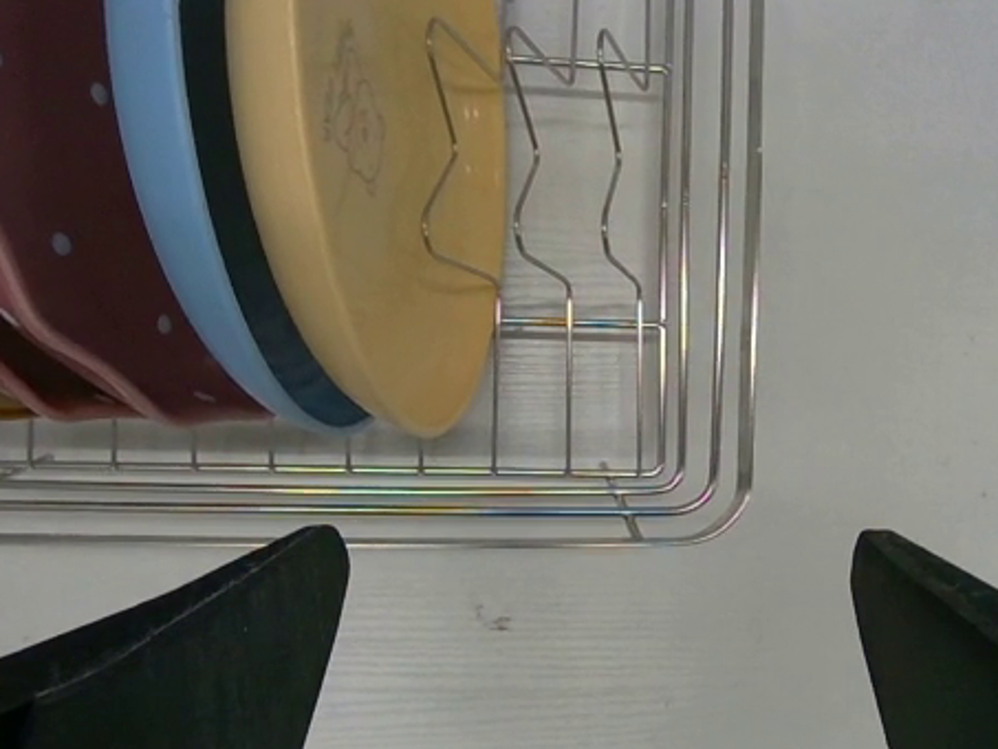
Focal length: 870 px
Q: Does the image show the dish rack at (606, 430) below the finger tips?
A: No.
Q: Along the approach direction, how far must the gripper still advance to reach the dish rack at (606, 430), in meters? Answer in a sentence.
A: Measured along the approach axis, the fingertips are short of the dish rack at (606, 430) by 0.167 meters.
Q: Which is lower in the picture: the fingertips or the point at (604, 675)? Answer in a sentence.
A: The point at (604, 675) is lower in the picture.
